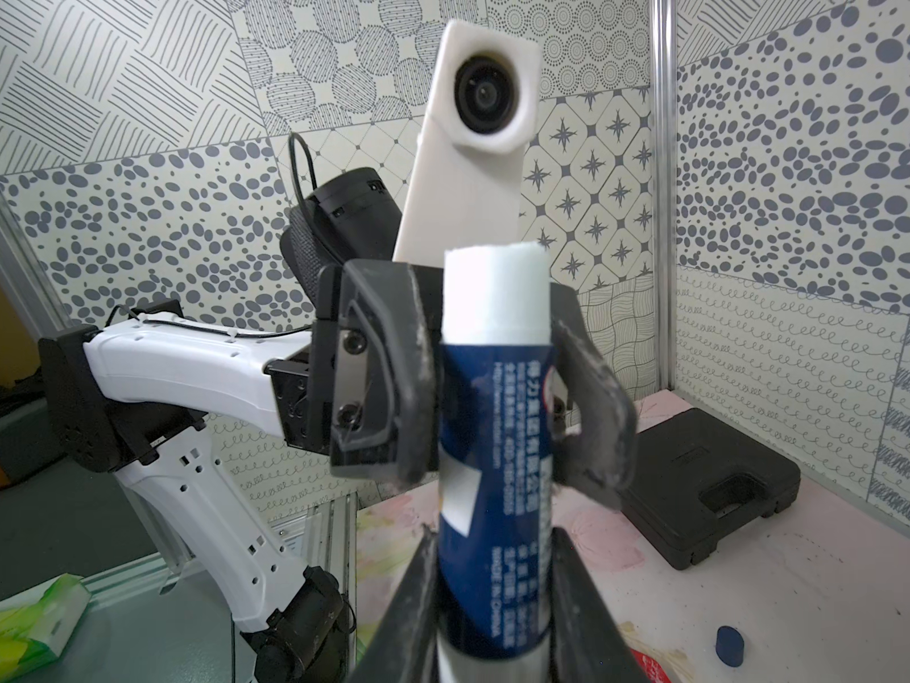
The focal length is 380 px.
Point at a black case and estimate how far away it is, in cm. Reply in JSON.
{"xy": [711, 480], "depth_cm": 54.7}
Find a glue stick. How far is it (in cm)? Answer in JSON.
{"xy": [495, 325], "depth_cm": 7.1}
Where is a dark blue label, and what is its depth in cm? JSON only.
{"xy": [495, 392], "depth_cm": 7.1}
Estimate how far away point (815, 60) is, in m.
0.49
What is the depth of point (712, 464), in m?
0.57
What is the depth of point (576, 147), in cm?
70.0
